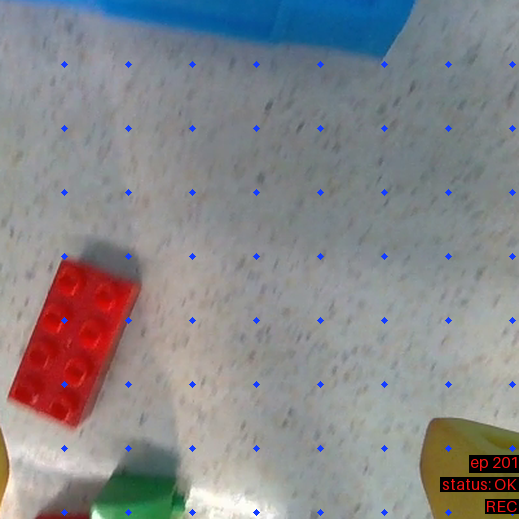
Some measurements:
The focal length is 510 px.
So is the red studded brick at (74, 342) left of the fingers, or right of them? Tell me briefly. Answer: From what I can see, left.
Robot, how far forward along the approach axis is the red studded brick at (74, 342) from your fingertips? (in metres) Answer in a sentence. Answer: The red studded brick at (74, 342) is 0.098 metres ahead.
